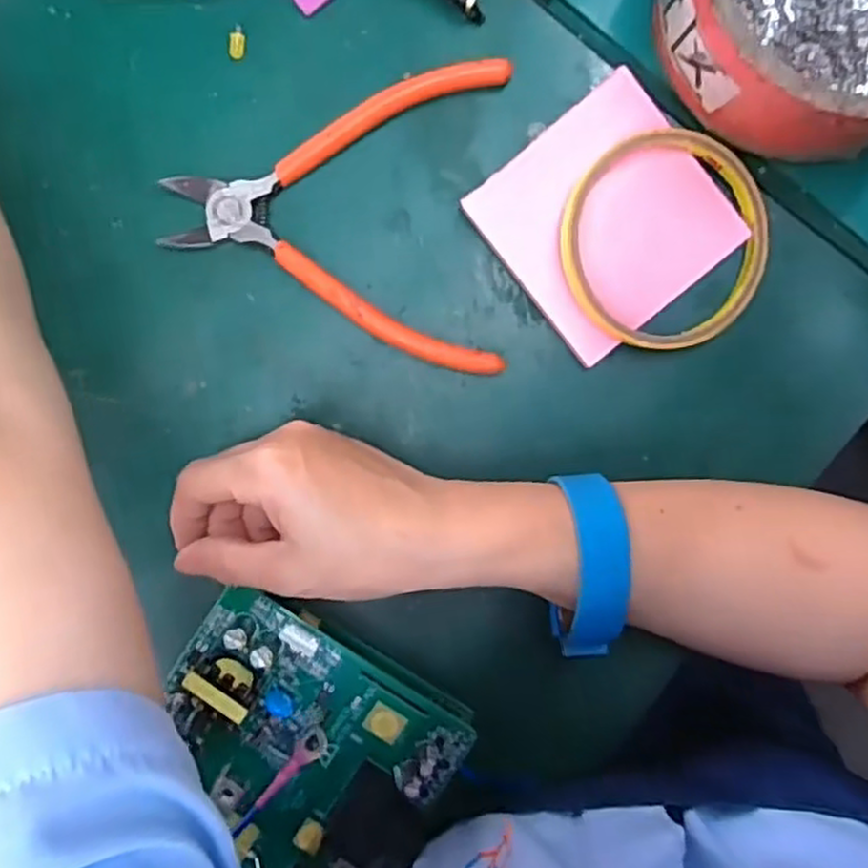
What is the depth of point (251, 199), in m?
0.30
